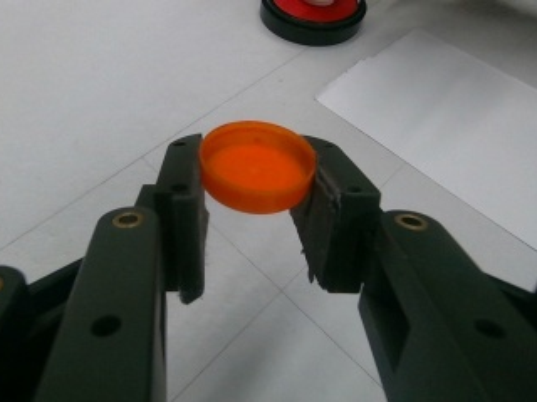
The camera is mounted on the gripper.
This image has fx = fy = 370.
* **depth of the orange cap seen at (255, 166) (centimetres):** 10.1
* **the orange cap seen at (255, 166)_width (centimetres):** 3.1
